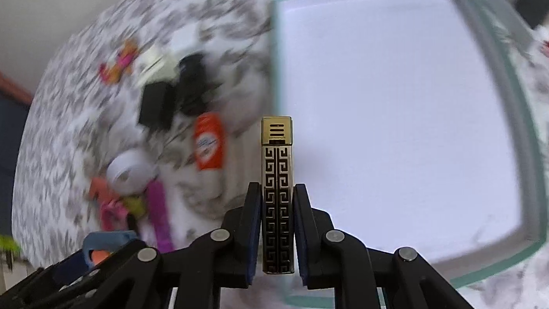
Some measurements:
Operator: Jaw opening for the gold-patterned bar?
Robot: 1.3 cm wide.
Operator: Distance from the gold-patterned bar at <277, 229> to the grey-and-white floral cloth at <82, 122>?
Robot: Somewhere around 40.3 cm.
Operator: depth from camera for the grey-and-white floral cloth
Robot: About 32.0 cm from the camera.
Operator: What's the distance to the gold-patterned bar from the camera position?
Robot: I'd estimate 10.4 cm.
